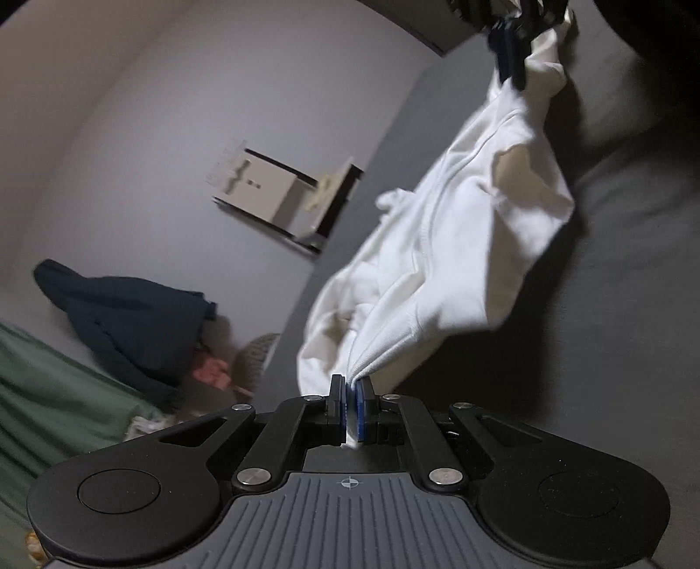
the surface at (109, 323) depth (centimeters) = 131.1
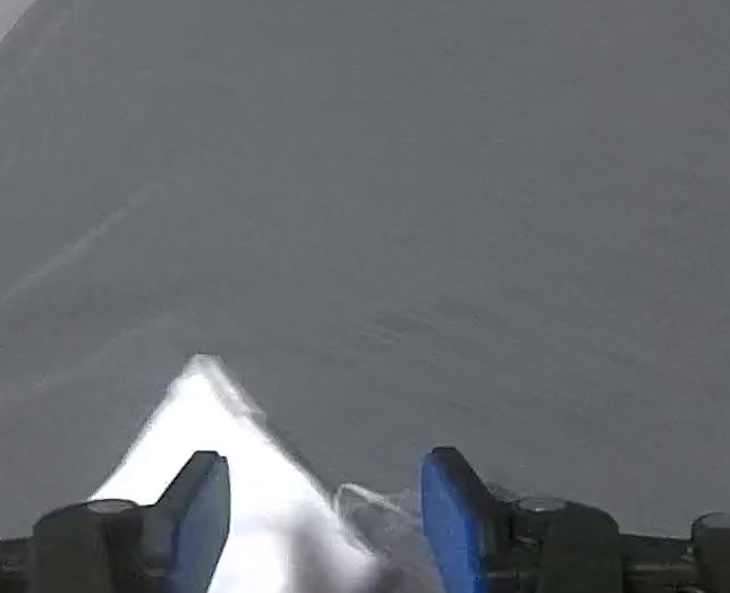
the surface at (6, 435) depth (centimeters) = 26.3
